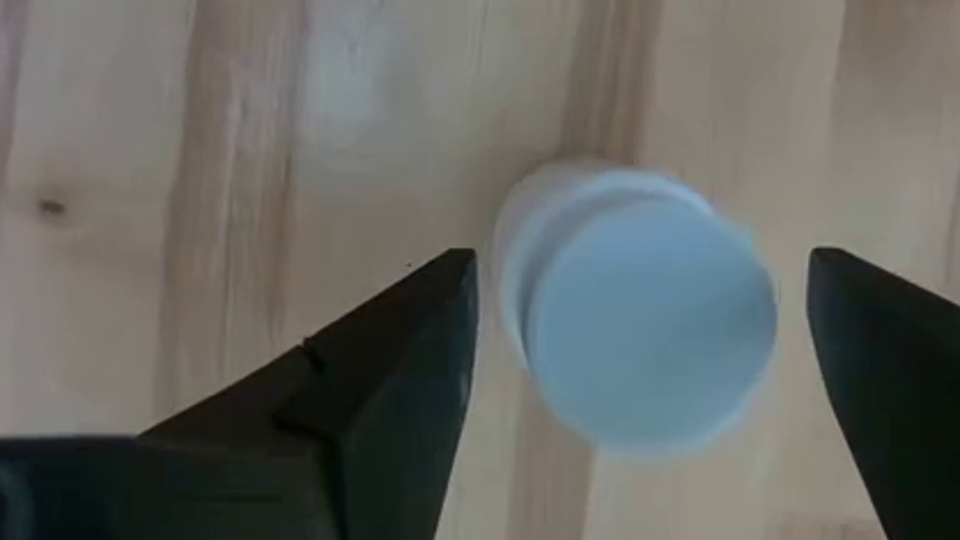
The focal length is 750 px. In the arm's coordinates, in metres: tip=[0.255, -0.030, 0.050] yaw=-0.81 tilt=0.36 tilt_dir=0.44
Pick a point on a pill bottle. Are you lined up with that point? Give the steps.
Pill bottle: at (630, 315)
Where the gripper would land: (665, 291)
Error right in the image: about -0.007 m
Error up in the image: about -0.002 m
Image right, in the arm's axes = (cos(yaw), sin(yaw)) = (cos(-0.81), sin(-0.81)) = (0.689, -0.724)
Image up, in the arm's axes = (-sin(yaw), cos(yaw)) = (0.724, 0.689)
Move = error right * image right + error up * image up = -0.007 * (0.689, -0.724) + (-0.002) * (0.724, 0.689) = (-0.006, 0.004) m
New position = tip + move = (0.255, -0.030) + (-0.006, 0.004) = (0.249, -0.026) m
Distance to move = sqrt((-0.006)^2 + 0.004^2) = 0.007 m
Lined up (within 0.02 m)? 0.007 < 0.02, so yes
